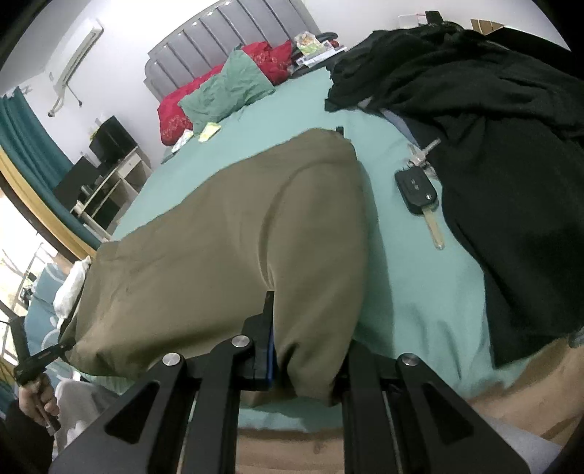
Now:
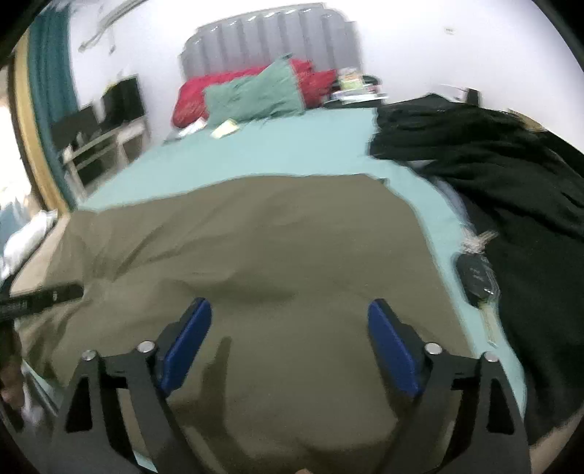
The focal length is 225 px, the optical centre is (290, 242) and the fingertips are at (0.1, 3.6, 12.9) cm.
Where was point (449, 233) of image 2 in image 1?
[396, 156]
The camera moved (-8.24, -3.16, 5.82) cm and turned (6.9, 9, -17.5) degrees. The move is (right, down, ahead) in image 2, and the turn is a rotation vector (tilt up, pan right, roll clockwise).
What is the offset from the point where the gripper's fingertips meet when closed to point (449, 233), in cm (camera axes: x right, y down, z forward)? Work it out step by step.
Same point in image 1: (396, 156)
Lens distortion: too large to triangulate
Depth by eye ≈ 24.1 cm
Right of the camera ≈ 20.9 cm
Down from the camera ≈ -1.1 cm
Offset = (right, down, depth) - fingertips = (20.9, -1.1, 24.1) - (0.1, 3.6, 12.9) = (20.8, -4.7, 11.2) cm
If I closed now, would that point be between the fingertips? no
